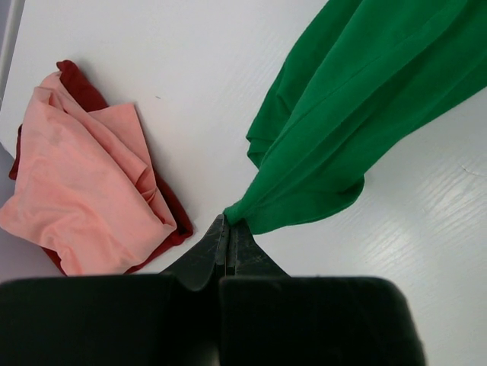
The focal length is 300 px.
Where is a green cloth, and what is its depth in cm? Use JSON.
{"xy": [376, 68], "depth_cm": 19.7}
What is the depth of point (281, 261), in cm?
31.8
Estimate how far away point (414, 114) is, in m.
0.22
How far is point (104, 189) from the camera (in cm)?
32.4
